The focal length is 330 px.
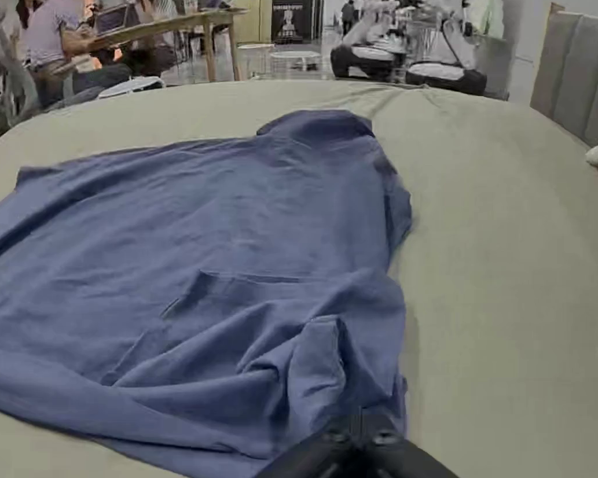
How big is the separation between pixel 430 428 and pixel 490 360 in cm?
7.0

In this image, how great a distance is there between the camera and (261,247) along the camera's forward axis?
284 millimetres

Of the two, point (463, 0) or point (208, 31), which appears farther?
point (463, 0)

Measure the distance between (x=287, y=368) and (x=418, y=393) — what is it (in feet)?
0.270

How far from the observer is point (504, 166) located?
0.434m

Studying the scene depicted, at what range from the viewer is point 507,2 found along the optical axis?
2.192 meters

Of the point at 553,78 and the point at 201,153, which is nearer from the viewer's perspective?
the point at 201,153

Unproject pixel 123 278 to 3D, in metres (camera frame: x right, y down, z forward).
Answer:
(-0.156, 0.031, 0.267)

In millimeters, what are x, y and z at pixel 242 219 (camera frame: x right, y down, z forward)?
(-55, -19, 321)

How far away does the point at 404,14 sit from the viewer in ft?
9.627

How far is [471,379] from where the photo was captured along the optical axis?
178 millimetres

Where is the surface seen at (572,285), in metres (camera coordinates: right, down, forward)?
(0.255, 0.040, 0.234)

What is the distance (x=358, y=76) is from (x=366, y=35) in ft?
1.692

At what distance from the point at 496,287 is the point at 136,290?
30.2 centimetres

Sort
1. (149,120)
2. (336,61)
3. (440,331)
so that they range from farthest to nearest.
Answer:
(336,61)
(149,120)
(440,331)

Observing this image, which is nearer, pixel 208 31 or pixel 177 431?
pixel 177 431

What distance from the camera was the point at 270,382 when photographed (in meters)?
0.169

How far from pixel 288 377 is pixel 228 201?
0.225 meters

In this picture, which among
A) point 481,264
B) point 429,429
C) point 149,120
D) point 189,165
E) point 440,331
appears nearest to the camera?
point 429,429

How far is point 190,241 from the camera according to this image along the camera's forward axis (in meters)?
0.300

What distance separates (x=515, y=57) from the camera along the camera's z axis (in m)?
2.174

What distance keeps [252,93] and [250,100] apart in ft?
0.275

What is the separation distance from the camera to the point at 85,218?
0.339m
